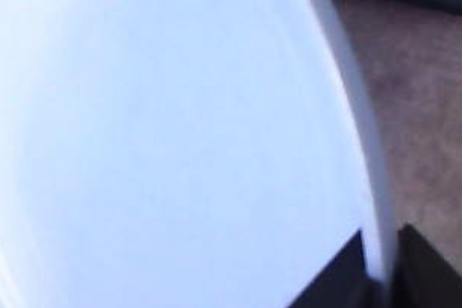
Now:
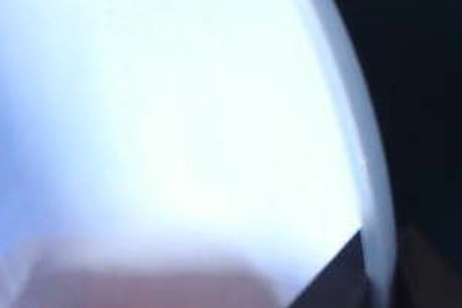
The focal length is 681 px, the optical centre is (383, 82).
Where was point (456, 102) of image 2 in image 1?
out of view
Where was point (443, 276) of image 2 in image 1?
on the gripper
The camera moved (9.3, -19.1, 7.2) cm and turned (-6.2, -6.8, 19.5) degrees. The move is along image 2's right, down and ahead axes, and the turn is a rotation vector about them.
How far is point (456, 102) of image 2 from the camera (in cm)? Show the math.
Match in image 1: out of view, so can't triangulate
Depth ≈ 17.5 cm
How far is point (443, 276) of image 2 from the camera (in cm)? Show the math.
Match in image 1: it moves with the camera, so can't triangulate
Depth ≈ 9.9 cm
